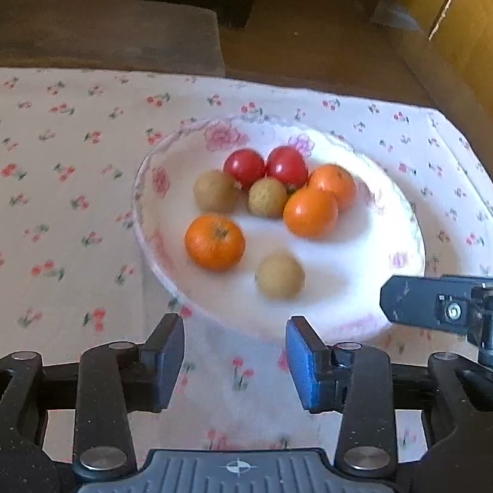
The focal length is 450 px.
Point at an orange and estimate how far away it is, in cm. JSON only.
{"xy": [214, 241], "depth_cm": 24.6}
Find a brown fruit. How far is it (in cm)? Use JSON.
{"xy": [217, 192], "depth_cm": 27.4}
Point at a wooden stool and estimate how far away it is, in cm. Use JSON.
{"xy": [28, 30], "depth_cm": 39.5}
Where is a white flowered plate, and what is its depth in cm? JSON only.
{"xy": [373, 243], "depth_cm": 29.6}
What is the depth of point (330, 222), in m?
0.281
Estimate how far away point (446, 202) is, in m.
0.362
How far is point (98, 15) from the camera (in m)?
0.436
